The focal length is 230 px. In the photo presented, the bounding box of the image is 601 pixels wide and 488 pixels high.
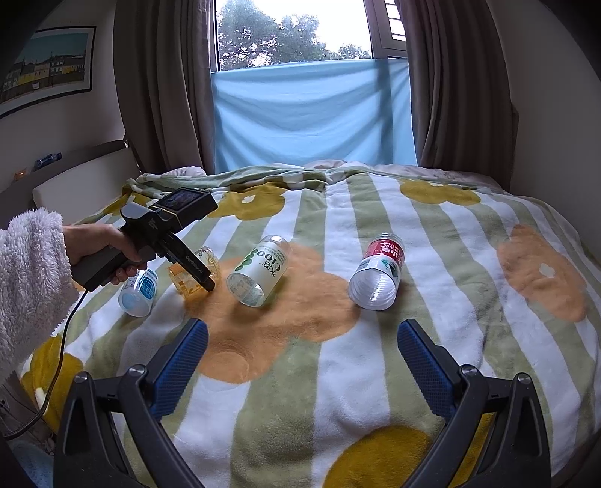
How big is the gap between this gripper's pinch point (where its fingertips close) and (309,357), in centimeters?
13.0

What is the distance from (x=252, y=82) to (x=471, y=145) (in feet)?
3.769

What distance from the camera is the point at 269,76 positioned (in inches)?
35.72

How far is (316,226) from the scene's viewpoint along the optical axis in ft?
1.650

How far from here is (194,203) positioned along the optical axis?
26.5 cm

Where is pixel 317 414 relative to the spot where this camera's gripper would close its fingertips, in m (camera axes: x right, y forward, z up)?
(0.014, 0.044, -0.106)

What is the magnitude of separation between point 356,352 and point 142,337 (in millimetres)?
289

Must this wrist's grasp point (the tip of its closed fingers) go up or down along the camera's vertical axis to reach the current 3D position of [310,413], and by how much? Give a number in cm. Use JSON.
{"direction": "down", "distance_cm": 10.5}

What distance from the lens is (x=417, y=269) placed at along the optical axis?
345 millimetres

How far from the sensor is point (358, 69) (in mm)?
844

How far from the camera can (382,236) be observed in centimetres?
33.8

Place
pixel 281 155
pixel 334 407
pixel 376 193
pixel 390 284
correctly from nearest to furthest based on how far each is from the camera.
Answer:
pixel 334 407
pixel 390 284
pixel 376 193
pixel 281 155

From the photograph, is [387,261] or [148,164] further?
[148,164]

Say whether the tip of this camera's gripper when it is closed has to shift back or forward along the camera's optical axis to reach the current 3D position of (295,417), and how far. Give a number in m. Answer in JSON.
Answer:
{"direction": "forward", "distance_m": 0.043}

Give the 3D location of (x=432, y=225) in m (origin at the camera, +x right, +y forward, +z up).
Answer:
(0.280, 0.429, 0.066)

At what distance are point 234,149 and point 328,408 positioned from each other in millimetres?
1276

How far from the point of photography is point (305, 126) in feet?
3.429

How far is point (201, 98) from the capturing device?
861 mm

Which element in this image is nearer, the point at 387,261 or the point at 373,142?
the point at 387,261

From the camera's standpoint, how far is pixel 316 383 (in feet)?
0.669

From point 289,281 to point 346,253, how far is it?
0.390 feet

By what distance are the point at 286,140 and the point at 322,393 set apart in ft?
3.821

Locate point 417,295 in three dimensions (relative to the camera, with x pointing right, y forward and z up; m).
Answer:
(0.165, 0.294, -0.055)

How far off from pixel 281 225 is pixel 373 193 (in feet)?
0.834

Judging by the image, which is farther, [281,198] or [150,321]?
[281,198]

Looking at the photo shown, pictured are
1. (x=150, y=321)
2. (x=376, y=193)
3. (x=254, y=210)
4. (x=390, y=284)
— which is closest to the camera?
(x=390, y=284)

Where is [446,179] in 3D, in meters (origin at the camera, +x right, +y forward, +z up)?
(0.575, 0.744, 0.306)
